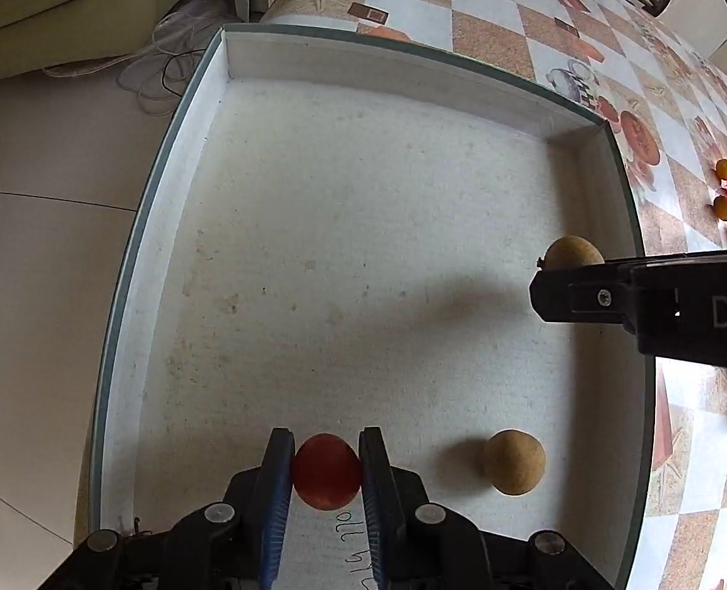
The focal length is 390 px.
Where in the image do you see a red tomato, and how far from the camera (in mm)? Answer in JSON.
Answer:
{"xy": [327, 471], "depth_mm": 102}

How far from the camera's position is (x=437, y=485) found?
0.14m

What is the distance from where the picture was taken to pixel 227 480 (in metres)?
0.12

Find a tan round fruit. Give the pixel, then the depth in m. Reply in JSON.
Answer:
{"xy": [513, 462], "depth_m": 0.123}

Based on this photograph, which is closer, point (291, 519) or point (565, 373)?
point (291, 519)

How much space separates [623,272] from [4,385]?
103.7cm

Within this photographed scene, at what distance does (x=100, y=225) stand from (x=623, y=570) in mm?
974

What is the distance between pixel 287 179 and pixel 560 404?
15.5 cm

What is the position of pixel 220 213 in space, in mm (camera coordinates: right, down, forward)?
(-59, -35, 154)

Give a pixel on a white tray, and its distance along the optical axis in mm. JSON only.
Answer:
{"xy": [172, 162], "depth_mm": 131}

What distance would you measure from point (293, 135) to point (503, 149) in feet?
0.36

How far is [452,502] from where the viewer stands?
134mm

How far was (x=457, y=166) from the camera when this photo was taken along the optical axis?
0.590ft

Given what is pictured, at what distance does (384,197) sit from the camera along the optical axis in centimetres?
16.7

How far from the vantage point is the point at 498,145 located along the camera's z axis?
0.19m

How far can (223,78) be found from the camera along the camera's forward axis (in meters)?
0.17

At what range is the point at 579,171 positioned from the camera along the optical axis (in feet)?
0.65

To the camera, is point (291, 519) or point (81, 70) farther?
point (81, 70)

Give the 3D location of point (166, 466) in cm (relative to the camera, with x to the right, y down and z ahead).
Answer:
(-7.3, 6.3, 12.2)

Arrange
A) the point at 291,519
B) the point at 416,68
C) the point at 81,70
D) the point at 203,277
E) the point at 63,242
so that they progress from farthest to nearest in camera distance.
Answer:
the point at 81,70 > the point at 63,242 > the point at 416,68 > the point at 203,277 > the point at 291,519
